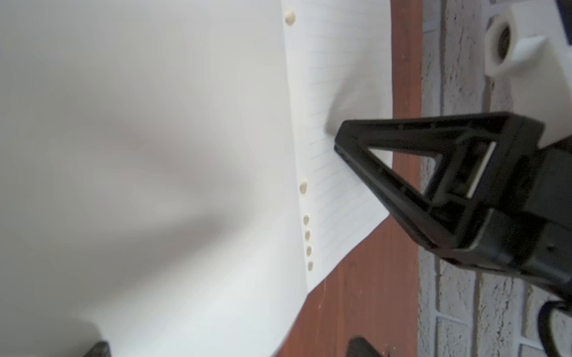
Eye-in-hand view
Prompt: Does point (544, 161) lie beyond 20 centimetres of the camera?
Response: Nope

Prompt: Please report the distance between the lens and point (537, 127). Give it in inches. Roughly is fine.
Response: ~6 inches

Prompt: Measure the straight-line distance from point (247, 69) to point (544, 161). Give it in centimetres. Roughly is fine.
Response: ~12 centimetres

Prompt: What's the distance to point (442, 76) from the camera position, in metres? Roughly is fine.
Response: ~0.43 metres

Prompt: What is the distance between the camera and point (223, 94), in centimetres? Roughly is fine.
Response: ~12 centimetres

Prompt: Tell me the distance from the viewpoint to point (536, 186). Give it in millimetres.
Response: ~139 millimetres

